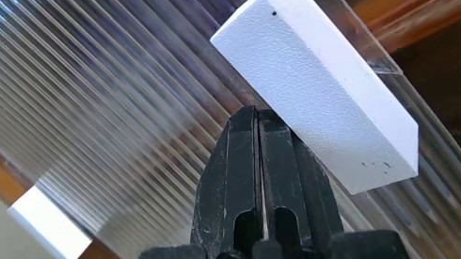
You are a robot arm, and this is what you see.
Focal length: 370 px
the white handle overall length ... 6 cm
